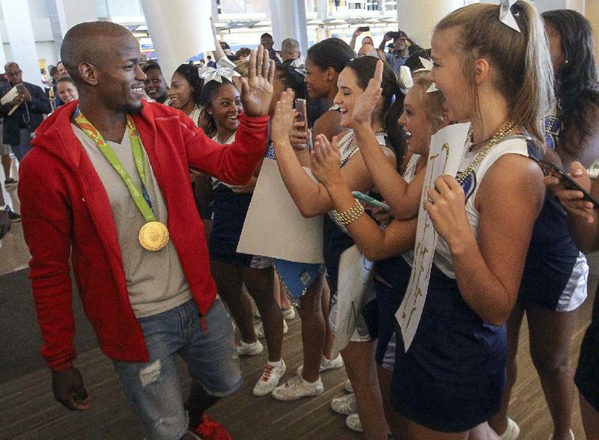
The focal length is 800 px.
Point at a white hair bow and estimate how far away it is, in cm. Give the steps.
Pixel: (219, 71)
Opposite edges: (199, 75), (234, 68)
Size in pixels = √((234 − 199)² + (75 − 68)²) = 36 px
Actual size ≈ 14.9 cm
Distance = focal length × actual size ÷ size in pixels = 800 × 14.9 ÷ 36 = 331.1 cm
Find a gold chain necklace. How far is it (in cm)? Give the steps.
Pixel: (485, 150)
Opposite edges: (457, 182), (513, 120)
Size in pixels = √((513 − 457)² + (182 − 120)²) = 84 px
Actual size ≈ 19.7 cm
Distance = focal length × actual size ÷ size in pixels = 800 × 19.7 ÷ 84 = 187.6 cm
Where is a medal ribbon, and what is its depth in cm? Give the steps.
Pixel: (117, 163)
Opposite edges: (78, 106), (156, 220)
Size in pixels = √((156 − 78)² + (220 − 106)²) = 138 px
Actual size ≈ 38.5 cm
Distance = focal length × actual size ÷ size in pixels = 800 × 38.5 ÷ 138 = 223.2 cm
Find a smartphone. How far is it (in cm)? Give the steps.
Pixel: (371, 201)
Opposite edges: (351, 191), (390, 210)
Size in pixels = √((390 − 351)² + (210 − 191)²) = 43 px
Actual size ≈ 12.2 cm
Distance = focal length × actual size ÷ size in pixels = 800 × 12.2 ÷ 43 = 227.0 cm
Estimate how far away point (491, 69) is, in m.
1.883
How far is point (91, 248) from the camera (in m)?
2.210
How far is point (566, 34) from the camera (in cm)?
253.6
